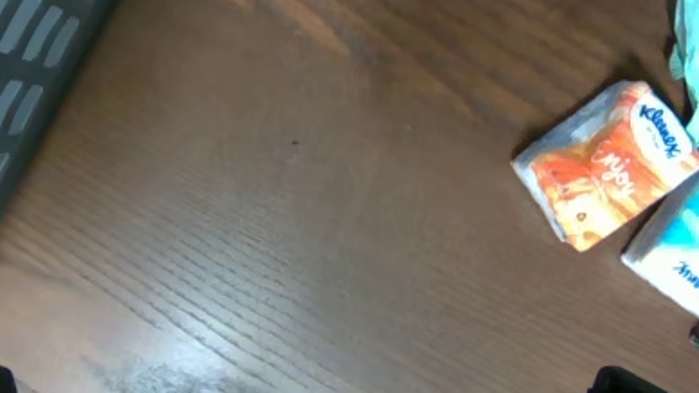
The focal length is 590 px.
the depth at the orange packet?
272 millimetres

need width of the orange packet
75 millimetres

